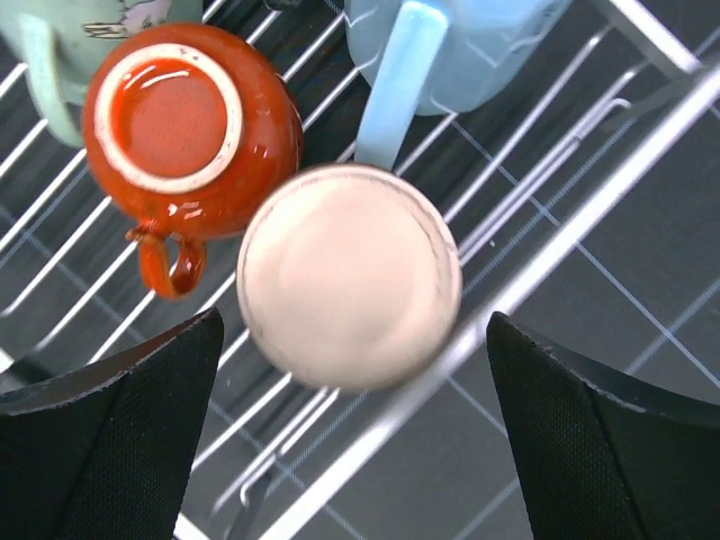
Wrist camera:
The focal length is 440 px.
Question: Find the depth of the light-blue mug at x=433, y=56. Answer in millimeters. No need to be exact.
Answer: roughly 130 millimetres

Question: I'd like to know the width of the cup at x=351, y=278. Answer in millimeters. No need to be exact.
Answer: roughly 64 millimetres

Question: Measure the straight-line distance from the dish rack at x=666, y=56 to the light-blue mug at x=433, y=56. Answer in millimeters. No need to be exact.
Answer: roughly 117 millimetres

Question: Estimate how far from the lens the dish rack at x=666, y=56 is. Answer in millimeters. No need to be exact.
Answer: roughly 179 millimetres

